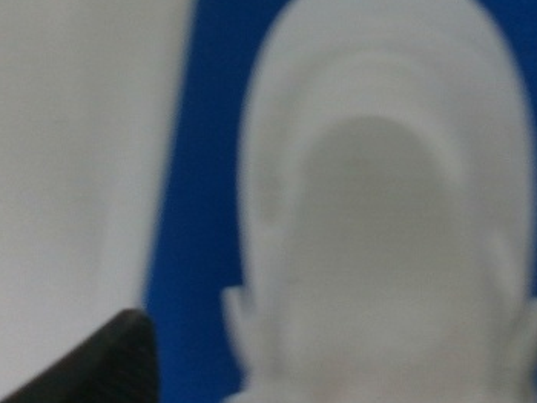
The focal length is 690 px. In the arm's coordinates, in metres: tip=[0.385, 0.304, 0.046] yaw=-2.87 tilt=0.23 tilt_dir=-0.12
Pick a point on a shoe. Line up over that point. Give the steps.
Shoe: pixel (382, 196)
Where the gripper would land: (365, 321)
Gap right in the image ~ 0.001 m
Gap up in the image ~ 0.023 m
Image right, in the arm's axes = (cos(yaw), sin(yaw)) = (cos(-2.87), sin(-2.87)) = (-0.963, -0.268)
Image up, in the arm's axes = (-sin(yaw), cos(yaw)) = (0.268, -0.963)
Move = gap right * image right + gap up * image up = 0.001 * (-0.963, -0.268) + 0.023 * (0.268, -0.963) = (0.005, -0.022) m
New position = tip + move = (0.385, 0.304) + (0.005, -0.022) = (0.390, 0.282) m
Length of the move = sqrt(0.005**2 + (-0.022)**2) = 0.023 m
Lined up before the move (within 0.02 m)? 0.023 >= 0.02, so no
